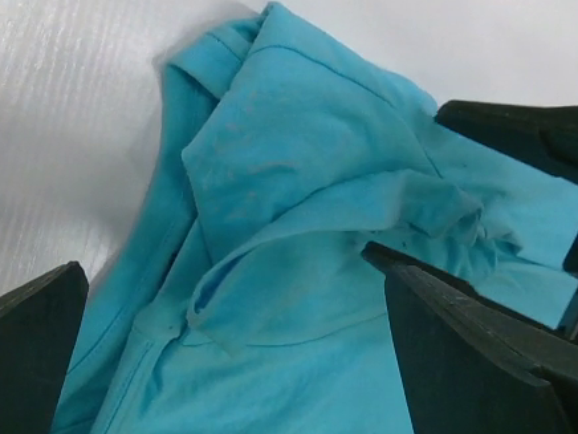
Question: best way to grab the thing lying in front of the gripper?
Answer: Gently pinch a raised fold

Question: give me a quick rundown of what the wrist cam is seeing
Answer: A crumpled teal cloth with some stitched seams lies on a pale, slightly shiny surface. Dark gripper parts reach in from the left and right edges, some of them over the cloth.

Question: From the camera, how far is the surface at (44, 409) in mm?
Answer: 117 millimeters

Question: Tell me the distance from the viewpoint to the cloth located at (283, 222). Measure in mm.
Answer: 198 millimeters

Question: which one closer to camera, the surface at (61, 41) or the surface at (324, 120)?
Answer: the surface at (61, 41)

